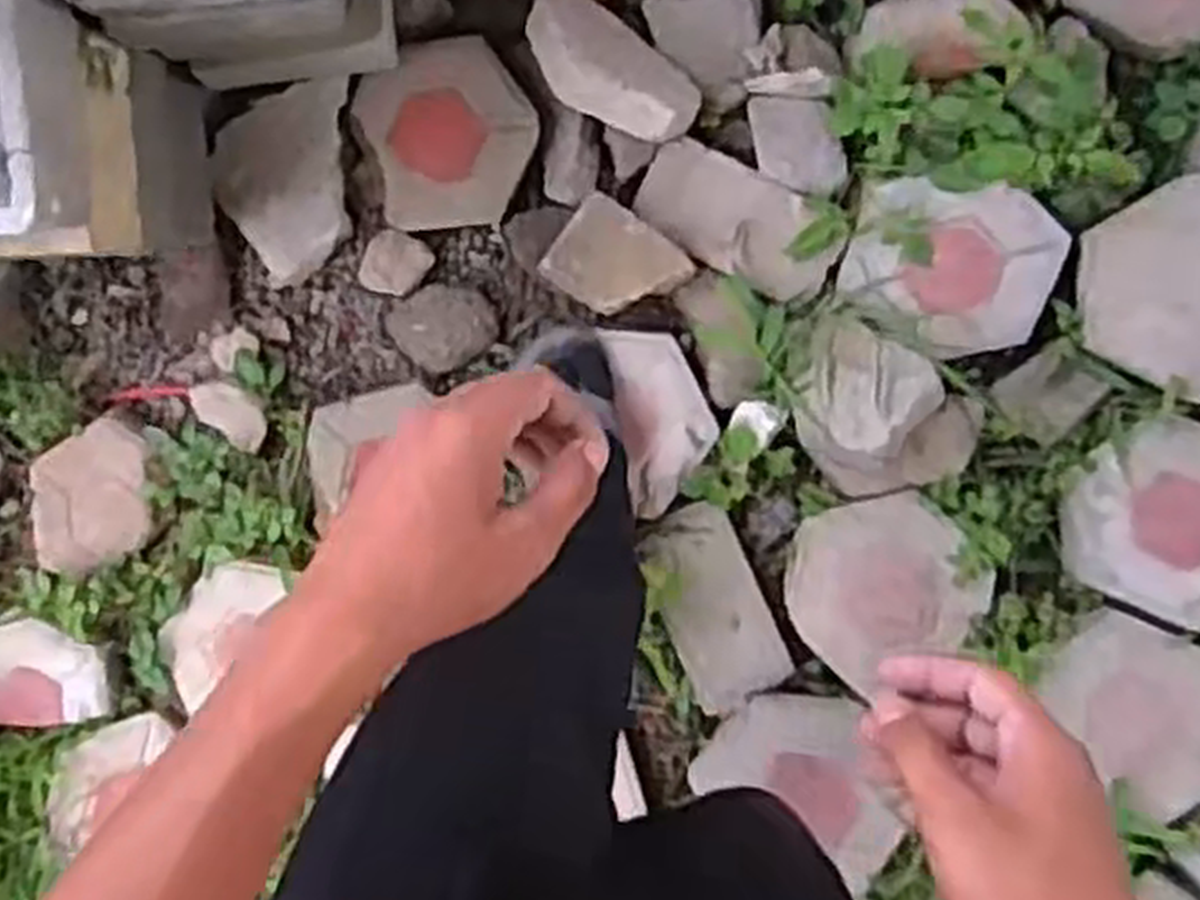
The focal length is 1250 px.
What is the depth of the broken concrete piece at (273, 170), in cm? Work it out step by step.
Edges: (288, 88), (286, 287)
Real size ≈ 21.9 cm
Apparent size = √((288 - 286)² + (287 - 88)²) = 199 px
Distance from the camera = focal length · real size / apparent size = 1250 · 21.9 / 199 = 137.6 cm
